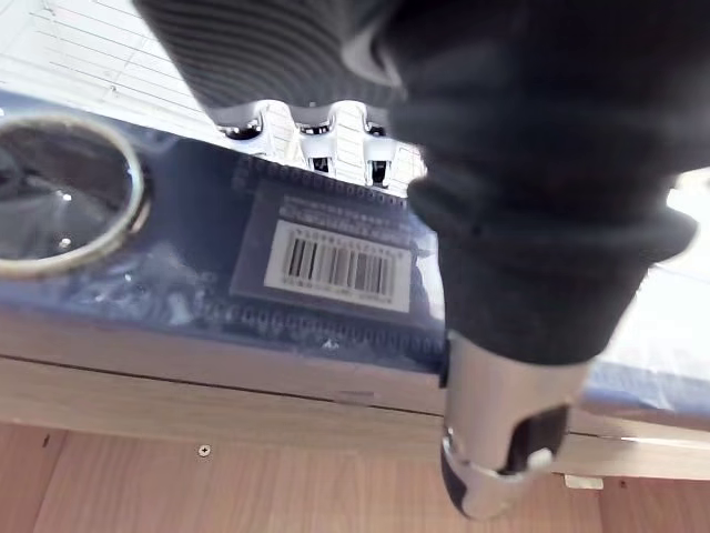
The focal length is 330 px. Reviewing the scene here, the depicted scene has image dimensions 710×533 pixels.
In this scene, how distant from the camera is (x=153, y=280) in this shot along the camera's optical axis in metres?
0.080

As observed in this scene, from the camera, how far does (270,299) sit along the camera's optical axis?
8.5 cm

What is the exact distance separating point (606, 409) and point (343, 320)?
0.097 meters

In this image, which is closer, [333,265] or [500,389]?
[500,389]

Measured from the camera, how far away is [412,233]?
0.330ft

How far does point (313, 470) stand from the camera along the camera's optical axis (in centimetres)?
34.7

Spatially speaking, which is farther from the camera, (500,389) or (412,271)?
(412,271)

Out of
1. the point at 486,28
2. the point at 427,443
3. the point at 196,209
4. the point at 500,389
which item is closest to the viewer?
the point at 486,28

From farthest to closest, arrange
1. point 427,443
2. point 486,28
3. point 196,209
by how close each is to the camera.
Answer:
point 427,443 → point 196,209 → point 486,28

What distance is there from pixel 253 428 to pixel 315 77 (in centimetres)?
12.1

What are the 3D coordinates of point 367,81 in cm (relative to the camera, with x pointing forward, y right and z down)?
(7.4, 0.0, -4.3)

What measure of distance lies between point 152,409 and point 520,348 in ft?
0.385

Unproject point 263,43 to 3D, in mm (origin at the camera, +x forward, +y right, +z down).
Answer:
(63, -19, -43)

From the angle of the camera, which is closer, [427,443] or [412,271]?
[412,271]

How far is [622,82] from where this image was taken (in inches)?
1.68

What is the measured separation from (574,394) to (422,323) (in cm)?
3.7

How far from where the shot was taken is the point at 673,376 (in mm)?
119

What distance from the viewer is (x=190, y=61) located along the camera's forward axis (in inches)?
2.75

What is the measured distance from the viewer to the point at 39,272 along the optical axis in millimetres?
74

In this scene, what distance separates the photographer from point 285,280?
0.087 metres

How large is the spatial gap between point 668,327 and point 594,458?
74 mm

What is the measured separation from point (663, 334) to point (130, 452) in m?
0.403

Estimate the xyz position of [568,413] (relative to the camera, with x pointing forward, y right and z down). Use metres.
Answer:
(0.073, 0.044, 0.029)
